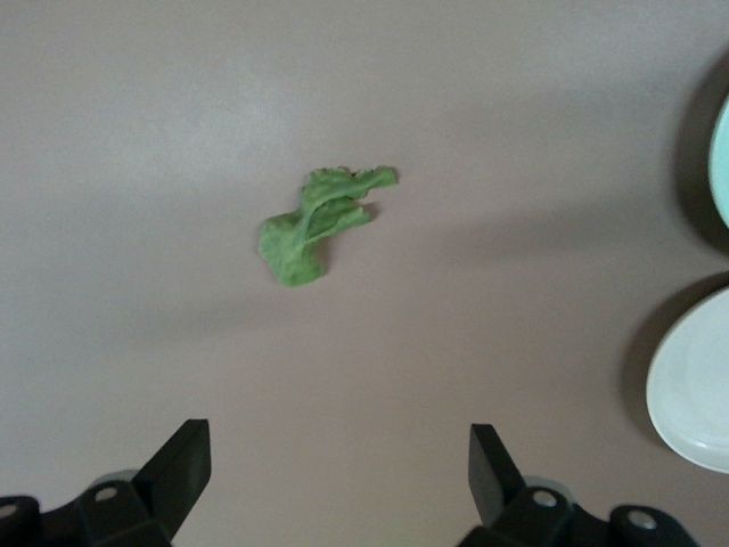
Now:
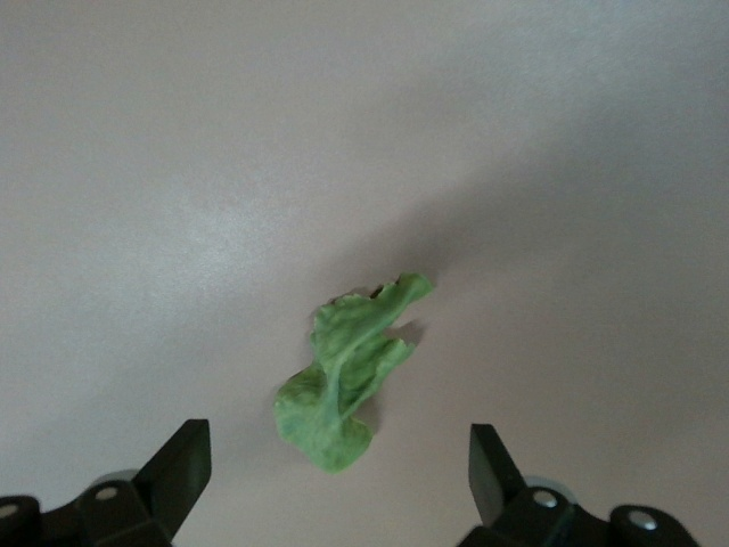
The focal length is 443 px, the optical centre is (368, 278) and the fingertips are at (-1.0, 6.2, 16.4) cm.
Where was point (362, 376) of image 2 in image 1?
[327, 223]
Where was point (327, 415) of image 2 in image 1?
[296, 238]
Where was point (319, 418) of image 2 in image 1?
[290, 239]
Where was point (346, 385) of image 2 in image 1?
[315, 225]
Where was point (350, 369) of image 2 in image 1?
[321, 217]
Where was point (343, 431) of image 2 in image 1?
[303, 253]
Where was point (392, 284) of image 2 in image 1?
[368, 170]
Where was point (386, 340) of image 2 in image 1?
[351, 206]
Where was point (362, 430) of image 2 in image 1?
[317, 263]
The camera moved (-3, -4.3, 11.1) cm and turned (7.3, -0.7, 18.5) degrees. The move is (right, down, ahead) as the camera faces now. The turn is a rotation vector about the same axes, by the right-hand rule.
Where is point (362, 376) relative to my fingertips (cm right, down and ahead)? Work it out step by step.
Same point in image 1: (327, 223)
Lens distortion: small
Corrected for the turn = (327, 223) rotated by (-7.3, 0.7, -18.5) degrees = (326, 294)
Parallax in y = 294 - 376 = -82 px
Pixels from centre = 294 - 278 = 16 px
Depth = (focal length * move down - pixels from centre * move ahead) / parallax = (443 * (-4.3) - 16 * 11.1) / (-82) = (-1904.9 - 177.6) / (-82) = -2082.5 / (-82) = 25.4 cm
Right of the camera = (x - centre x) * depth / focal length = (362 - 368) * 25.4 / 443 = -0.3 cm
Down from the camera = (y - centre y) * depth / focal length = (376 - 278) * 25.4 / 443 = 5.6 cm
From the fingertips = (right, down, depth) - fingertips = (-0.3, 5.6, 25.4) - (-1.0, 6.2, 16.4) = (0.7, -0.6, 9.0) cm
Between the fingers? no
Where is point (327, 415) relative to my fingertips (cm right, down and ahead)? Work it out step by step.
Same point in image 1: (296, 238)
Lens distortion: small
Corrected for the turn = (296, 238) rotated by (-7.3, 0.7, -18.5) degrees = (302, 318)
Parallax in y = 318 - 415 = -97 px
Pixels from centre = 318 - 278 = 40 px
Depth = (focal length * move down - pixels from centre * move ahead) / parallax = (443 * (-4.3) - 40 * 11.1) / (-97) = (-1904.9 - 444) / (-97) = -2348.9 / (-97) = 24.2 cm
Right of the camera = (x - centre x) * depth / focal length = (327 - 368) * 24.2 / 443 = -2.2 cm
Down from the camera = (y - centre y) * depth / focal length = (415 - 278) * 24.2 / 443 = 7.5 cm
From the fingertips = (right, down, depth) - fingertips = (-2.2, 7.5, 24.2) - (-1.0, 6.2, 16.4) = (-1.2, 1.3, 7.8) cm
Between the fingers? no
